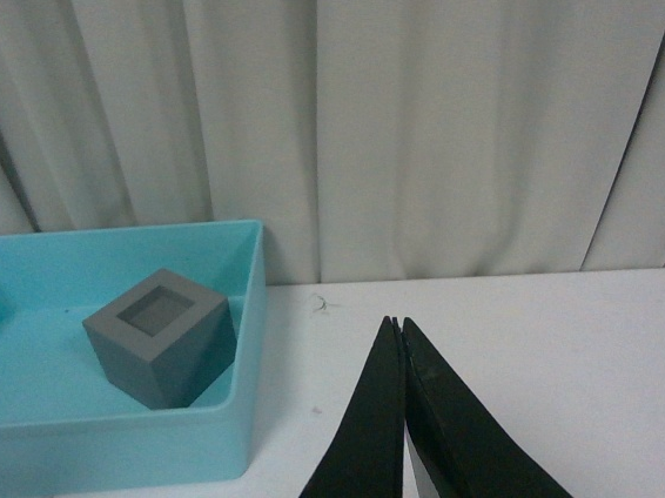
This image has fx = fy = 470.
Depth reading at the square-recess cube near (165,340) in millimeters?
I'd estimate 387 millimetres.
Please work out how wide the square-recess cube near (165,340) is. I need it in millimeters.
Roughly 138 millimetres.
